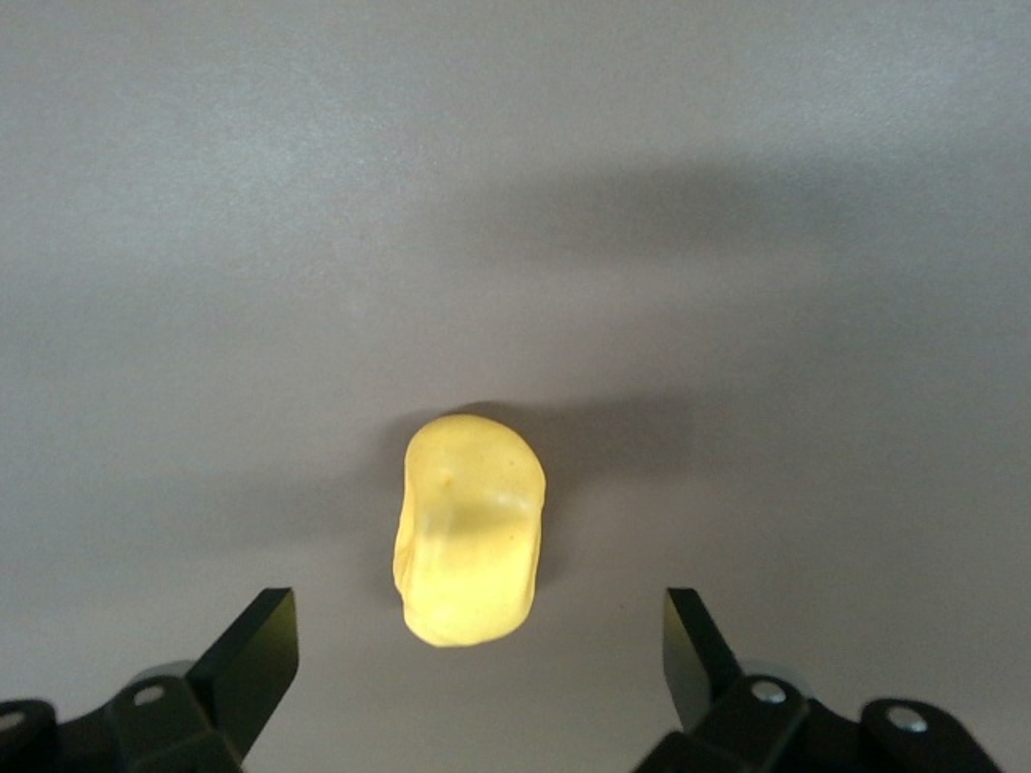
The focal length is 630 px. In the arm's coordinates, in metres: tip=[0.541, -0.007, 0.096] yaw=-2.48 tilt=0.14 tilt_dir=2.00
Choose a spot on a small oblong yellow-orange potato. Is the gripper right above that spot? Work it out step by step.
Small oblong yellow-orange potato: at (467, 548)
Going straight down, the gripper lands at: (496, 529)
Offset right in the picture ≈ -0.010 m
Offset up in the picture ≈ -0.006 m
Picture right, in the arm's axes = (cos(yaw), sin(yaw)) = (cos(-2.48), sin(-2.48)) = (-0.789, -0.614)
Picture up, in the arm's axes = (-sin(yaw), cos(yaw)) = (0.614, -0.789)
Move = offset right × picture right + offset up × picture up = -0.010 × (-0.789, -0.614) + (-0.006) × (0.614, -0.789) = (0.004, 0.011) m
Target = tip + move = (0.541, -0.007) + (0.004, 0.011) = (0.545, 0.004) m
Distance to move = √(0.004² + 0.011²) = 0.012 m
Lined up (within 0.02 m)? 0.012 < 0.02, so yes
